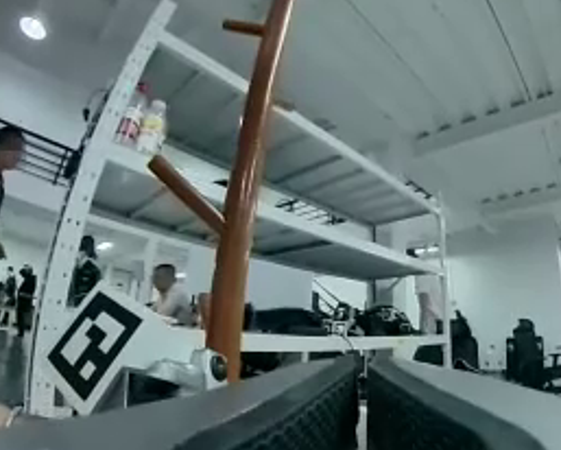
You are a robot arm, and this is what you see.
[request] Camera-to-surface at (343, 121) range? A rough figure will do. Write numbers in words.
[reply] Ten feet
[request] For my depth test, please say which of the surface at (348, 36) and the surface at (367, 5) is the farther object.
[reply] The surface at (348, 36)
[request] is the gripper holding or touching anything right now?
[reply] No, nothing can be seen held between the gripper fingers.
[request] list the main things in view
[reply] brown pole with pegs, white metal shelving, bottles, black-and-white marker, people, office chairs, black gripper fingers
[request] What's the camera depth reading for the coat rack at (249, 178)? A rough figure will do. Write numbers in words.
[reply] One foot
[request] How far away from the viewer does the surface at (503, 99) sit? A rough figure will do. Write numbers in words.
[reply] Seven feet
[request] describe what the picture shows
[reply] A tilted, low view past black gripper fingers of a brown pole with pegs in front of white metal shelving, with people and office chairs in a large room behind.
